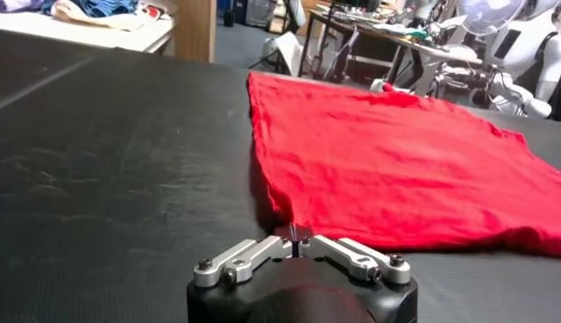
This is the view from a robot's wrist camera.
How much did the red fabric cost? I can't tell from the photo.
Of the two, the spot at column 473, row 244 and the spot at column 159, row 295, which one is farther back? The spot at column 473, row 244.
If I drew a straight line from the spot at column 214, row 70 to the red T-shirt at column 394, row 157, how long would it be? 14.3 in.
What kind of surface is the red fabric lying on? A black tabletop.
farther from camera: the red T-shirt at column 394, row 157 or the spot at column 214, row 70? The spot at column 214, row 70.
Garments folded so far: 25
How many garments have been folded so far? So far, 25 garments have been folded.
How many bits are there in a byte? Eight bits.
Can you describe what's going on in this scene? A gripper with metal-linked fingers is at the edge of a piece of red fabric spread on a dark table. Behind it is a cluttered room with a desk, a fan and what looks like a white robot. Some folded fabrics sit on a white surface at the upper left.
